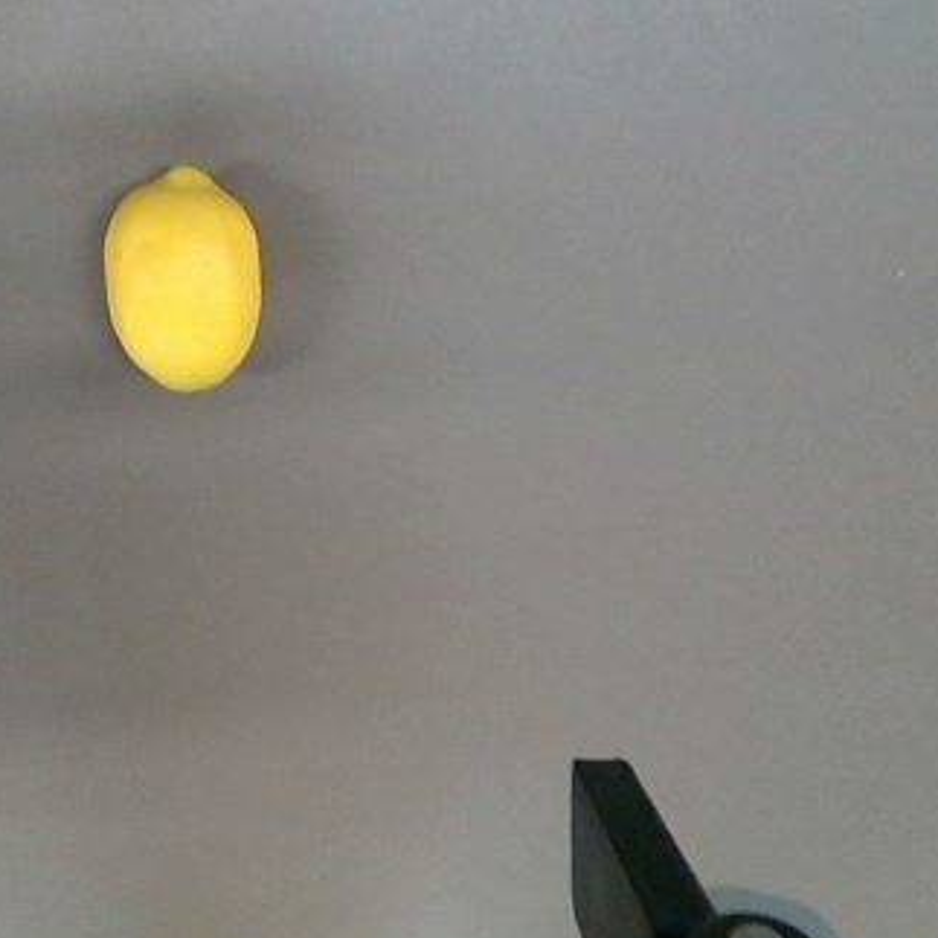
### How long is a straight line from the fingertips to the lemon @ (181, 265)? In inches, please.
It measures 11.3in.

